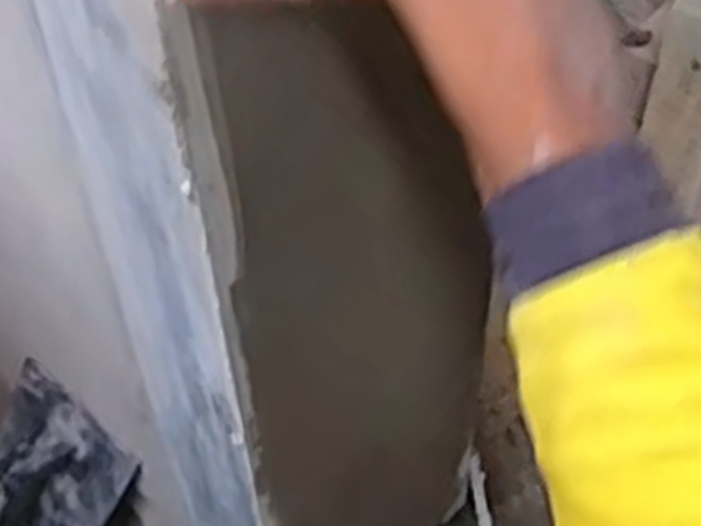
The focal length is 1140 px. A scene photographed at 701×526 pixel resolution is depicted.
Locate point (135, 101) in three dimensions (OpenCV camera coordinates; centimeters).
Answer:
(-7.1, -5.3, 39.8)

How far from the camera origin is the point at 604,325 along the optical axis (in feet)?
0.95

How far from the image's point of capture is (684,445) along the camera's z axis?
0.28m

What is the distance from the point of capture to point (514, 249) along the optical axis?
12.03 inches

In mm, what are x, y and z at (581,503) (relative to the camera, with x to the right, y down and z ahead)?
(62, 65, 299)

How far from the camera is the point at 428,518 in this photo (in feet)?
2.76

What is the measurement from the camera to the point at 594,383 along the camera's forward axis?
0.960 feet

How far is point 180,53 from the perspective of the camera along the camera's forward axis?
1.206ft

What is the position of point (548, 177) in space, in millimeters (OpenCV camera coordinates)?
(51, -22, 291)

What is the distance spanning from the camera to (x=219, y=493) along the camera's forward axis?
62.2 centimetres

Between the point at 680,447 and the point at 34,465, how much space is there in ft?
2.02

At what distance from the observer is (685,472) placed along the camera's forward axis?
28.6 cm

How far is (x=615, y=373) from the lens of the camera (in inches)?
11.40
